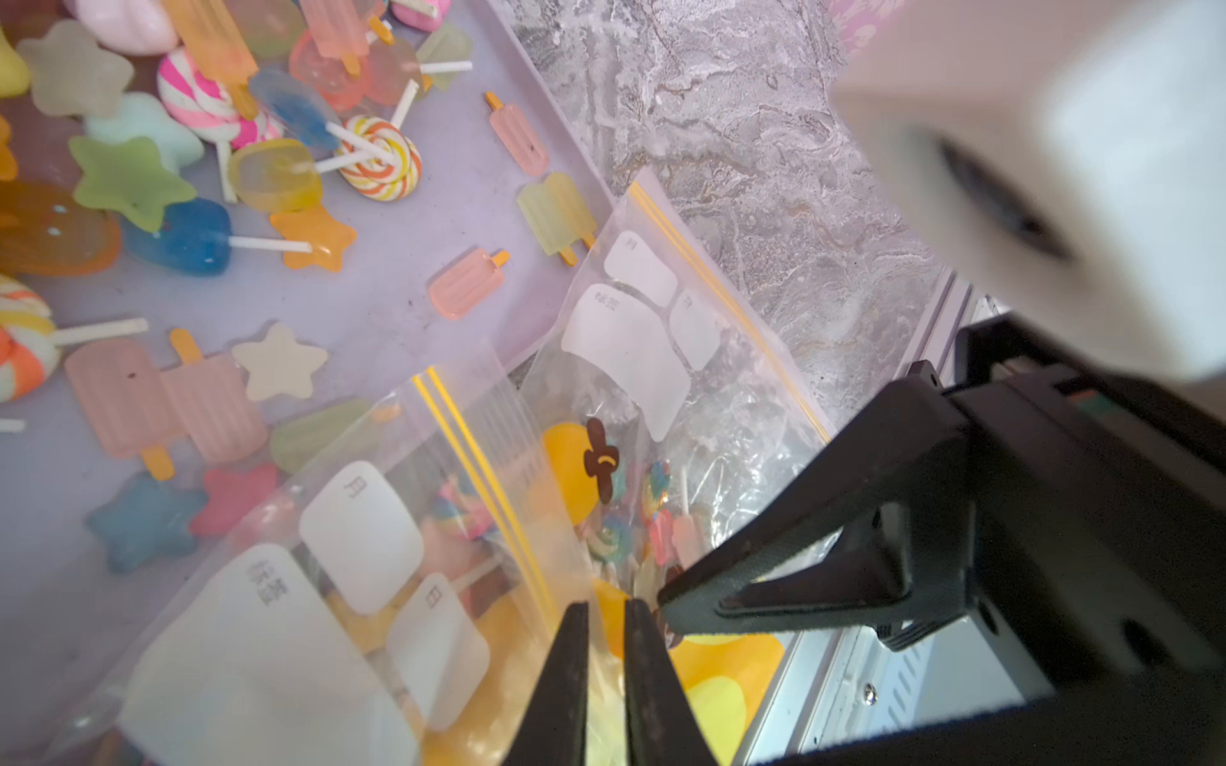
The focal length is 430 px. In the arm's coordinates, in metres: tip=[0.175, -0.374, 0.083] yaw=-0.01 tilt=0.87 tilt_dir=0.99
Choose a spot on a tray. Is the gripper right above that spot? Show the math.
Tray: at (117, 602)
Going straight down, the gripper lands at: (502, 569)
Offset right in the image ≈ -0.095 m
Offset up in the image ≈ 0.001 m
Image right, in the arm's axes = (cos(yaw), sin(yaw)) = (cos(-0.01), sin(-0.01)) = (1.000, -0.010)
Image up, in the arm's axes = (-sin(yaw), cos(yaw)) = (0.010, 1.000)
Move = offset right · image right + offset up · image up = -0.095 · (1.000, -0.010) + 0.001 · (0.010, 1.000) = (-0.095, 0.002) m
New position = tip + move = (0.175, -0.374) + (-0.095, 0.002) = (0.080, -0.372) m
Length of the move = √((-0.095)² + 0.002²) = 0.095 m
Lined up (within 0.02 m)? 0.095 ≥ 0.02, so no
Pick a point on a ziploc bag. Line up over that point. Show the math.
Ziploc bag: at (351, 639)
Going straight down, the gripper lands at: (502, 569)
Offset right in the image ≈ -0.049 m
Offset up in the image ≈ 0.000 m
Image right, in the arm's axes = (cos(yaw), sin(yaw)) = (cos(-0.01), sin(-0.01)) = (1.000, -0.010)
Image up, in the arm's axes = (-sin(yaw), cos(yaw)) = (0.010, 1.000)
Move = offset right · image right + offset up · image up = -0.049 · (1.000, -0.010) + 0.000 · (0.010, 1.000) = (-0.049, 0.000) m
New position = tip + move = (0.175, -0.374) + (-0.049, 0.000) = (0.126, -0.374) m
Length of the move = √((-0.049)² + 0.000²) = 0.049 m
Lined up to begin with (within 0.02 m)? 0.049 ≥ 0.02, so no
